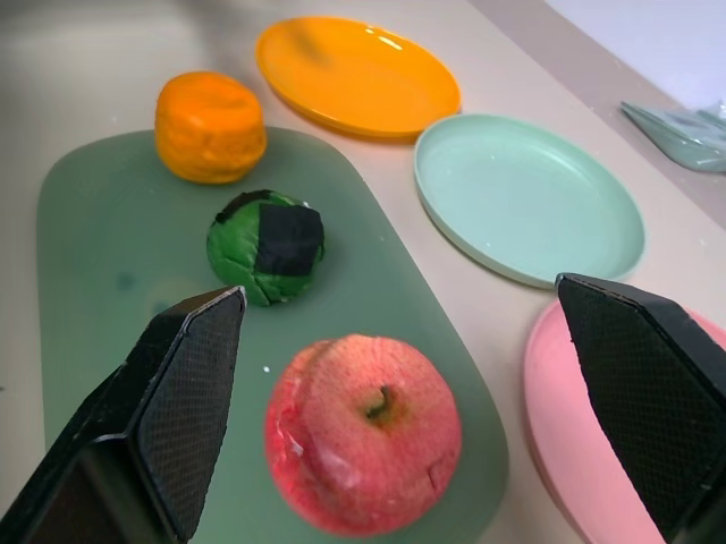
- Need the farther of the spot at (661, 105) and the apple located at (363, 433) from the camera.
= spot at (661, 105)
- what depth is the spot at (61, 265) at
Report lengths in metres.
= 0.24
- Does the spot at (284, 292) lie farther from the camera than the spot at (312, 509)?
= Yes.
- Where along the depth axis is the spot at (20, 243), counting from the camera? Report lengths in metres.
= 0.25
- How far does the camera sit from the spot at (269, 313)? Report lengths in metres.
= 0.26
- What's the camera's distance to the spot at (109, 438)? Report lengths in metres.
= 0.05
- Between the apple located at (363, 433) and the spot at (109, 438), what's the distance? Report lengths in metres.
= 0.12
